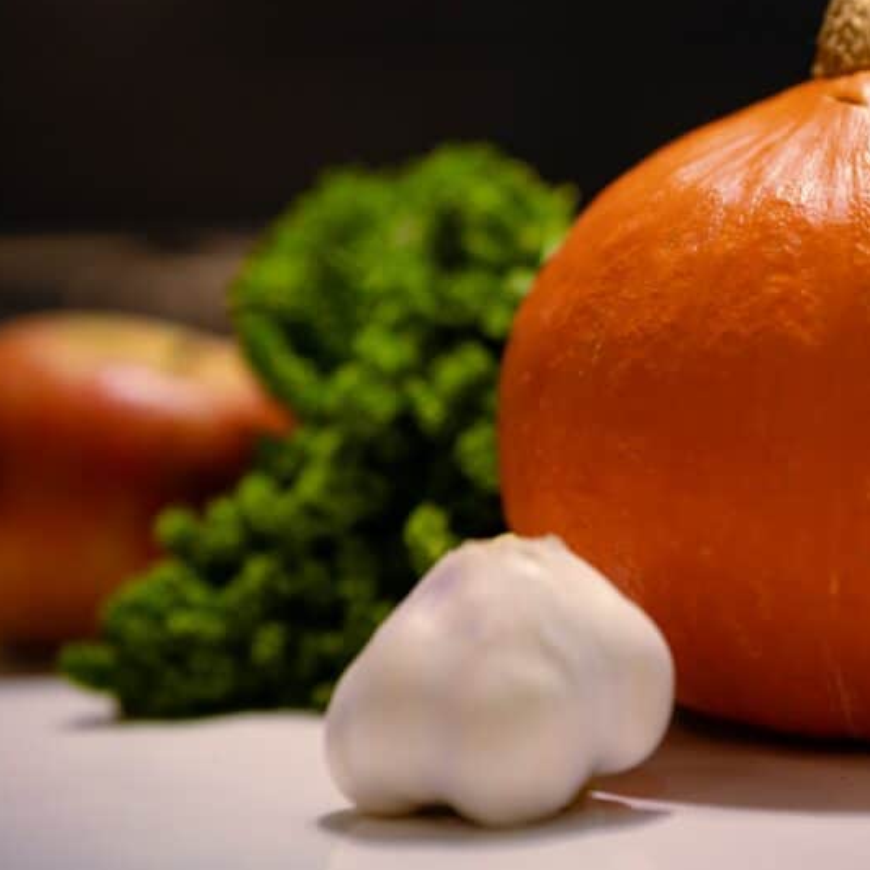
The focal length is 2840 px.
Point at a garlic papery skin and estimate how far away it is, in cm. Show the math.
Position in the image: (499, 687)
Edge pixels: (326, 753), (656, 628)
Size in pixels = √((656 - 326)² + (753 - 628)²) = 353 px
Physical size ≈ 5.8 cm
Depth = focal length · physical size / size in pixels = 2840 · 5.8 / 353 = 46.7 cm
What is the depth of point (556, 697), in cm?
46.0
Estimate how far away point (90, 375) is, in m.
0.707
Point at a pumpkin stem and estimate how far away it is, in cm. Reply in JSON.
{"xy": [862, 30], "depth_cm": 54.0}
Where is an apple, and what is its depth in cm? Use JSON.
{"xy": [74, 460], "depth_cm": 69.2}
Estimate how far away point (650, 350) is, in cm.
50.8
